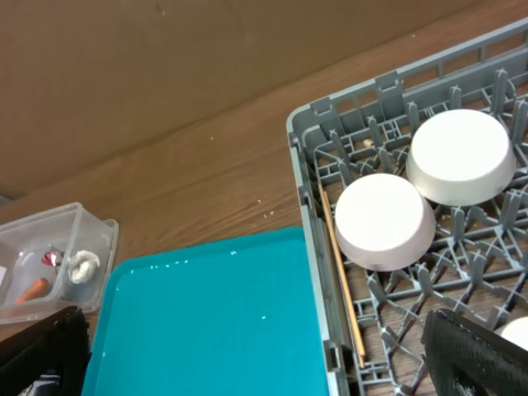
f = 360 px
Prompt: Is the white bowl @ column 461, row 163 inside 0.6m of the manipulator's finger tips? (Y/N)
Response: Y.

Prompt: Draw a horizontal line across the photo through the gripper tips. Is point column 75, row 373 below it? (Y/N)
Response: Y.

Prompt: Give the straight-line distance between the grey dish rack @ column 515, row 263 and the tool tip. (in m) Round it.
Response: 0.41

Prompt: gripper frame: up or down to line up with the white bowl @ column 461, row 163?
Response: down

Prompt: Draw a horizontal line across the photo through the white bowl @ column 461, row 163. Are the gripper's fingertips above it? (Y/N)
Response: N.

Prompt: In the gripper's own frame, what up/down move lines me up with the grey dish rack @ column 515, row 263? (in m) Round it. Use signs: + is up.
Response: -0.16

